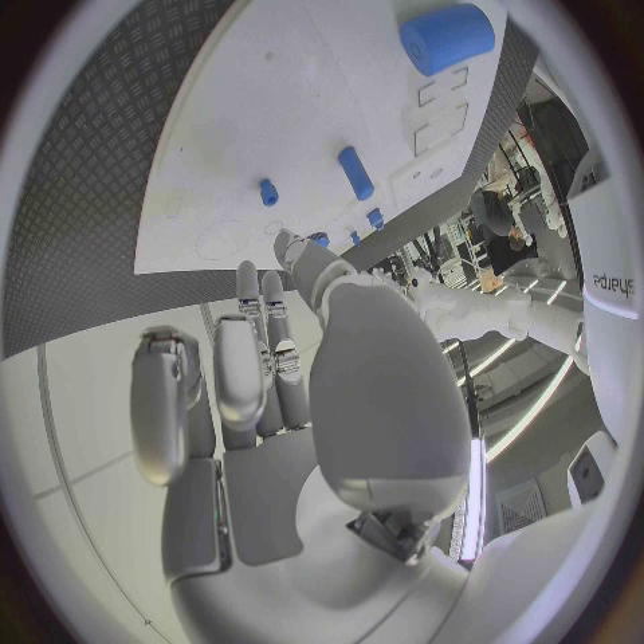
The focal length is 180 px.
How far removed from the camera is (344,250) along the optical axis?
404 mm

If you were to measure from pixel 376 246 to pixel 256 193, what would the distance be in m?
0.426

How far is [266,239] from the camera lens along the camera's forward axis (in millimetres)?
231

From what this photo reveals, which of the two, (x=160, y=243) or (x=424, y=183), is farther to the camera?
(x=424, y=183)

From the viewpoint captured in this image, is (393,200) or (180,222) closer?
(180,222)

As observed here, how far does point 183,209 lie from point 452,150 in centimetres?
34.5

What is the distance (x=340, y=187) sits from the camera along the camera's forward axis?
0.630 feet

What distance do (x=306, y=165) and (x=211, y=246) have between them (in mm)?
129

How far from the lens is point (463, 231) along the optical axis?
7.932ft

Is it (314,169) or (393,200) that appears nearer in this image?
(314,169)

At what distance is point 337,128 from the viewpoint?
0.116 meters

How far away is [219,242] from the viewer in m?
0.187

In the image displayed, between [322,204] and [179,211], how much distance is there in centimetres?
16.4

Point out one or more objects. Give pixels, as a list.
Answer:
- thick cylinder [447, 38]

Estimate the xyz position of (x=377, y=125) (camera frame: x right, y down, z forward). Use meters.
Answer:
(0.057, -0.145, 0.123)

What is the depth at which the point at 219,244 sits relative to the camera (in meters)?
0.191

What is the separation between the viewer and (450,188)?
306 millimetres

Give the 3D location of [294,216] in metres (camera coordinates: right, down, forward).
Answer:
(-0.027, -0.106, 0.213)
